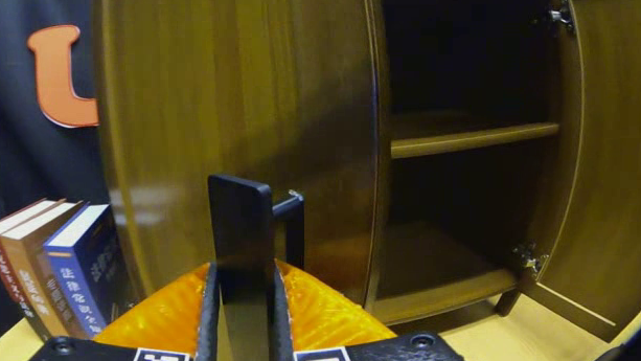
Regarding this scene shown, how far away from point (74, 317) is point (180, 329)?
44.1 cm

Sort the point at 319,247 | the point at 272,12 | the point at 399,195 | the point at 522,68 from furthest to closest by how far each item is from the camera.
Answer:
the point at 399,195 → the point at 522,68 → the point at 319,247 → the point at 272,12

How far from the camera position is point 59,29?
0.535m

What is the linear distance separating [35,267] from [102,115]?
0.805ft

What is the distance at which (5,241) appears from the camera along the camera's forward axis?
0.859 ft

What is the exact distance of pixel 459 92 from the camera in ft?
2.022

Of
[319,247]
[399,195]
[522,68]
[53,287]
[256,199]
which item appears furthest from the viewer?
[399,195]

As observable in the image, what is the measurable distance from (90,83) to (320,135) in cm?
74.0

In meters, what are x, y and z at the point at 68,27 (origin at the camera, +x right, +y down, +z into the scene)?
(-0.583, -0.385, 0.544)

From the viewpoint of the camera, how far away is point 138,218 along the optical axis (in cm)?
28.7

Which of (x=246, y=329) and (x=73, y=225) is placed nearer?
(x=246, y=329)

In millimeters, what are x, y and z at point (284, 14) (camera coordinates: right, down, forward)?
(-13, -82, 130)

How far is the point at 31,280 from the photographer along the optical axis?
0.964ft

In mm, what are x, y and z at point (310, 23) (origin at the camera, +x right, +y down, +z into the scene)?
(-2, -73, 127)

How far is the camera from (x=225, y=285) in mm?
135

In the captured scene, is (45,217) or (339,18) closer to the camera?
(339,18)

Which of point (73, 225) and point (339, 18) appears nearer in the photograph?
point (339, 18)

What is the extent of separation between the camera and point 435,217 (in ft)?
2.298

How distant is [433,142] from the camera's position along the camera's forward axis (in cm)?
32.6

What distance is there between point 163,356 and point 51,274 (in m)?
0.400

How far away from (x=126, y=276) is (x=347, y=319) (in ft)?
1.592

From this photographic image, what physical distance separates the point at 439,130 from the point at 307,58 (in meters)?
0.296

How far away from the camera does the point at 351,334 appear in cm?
9.2
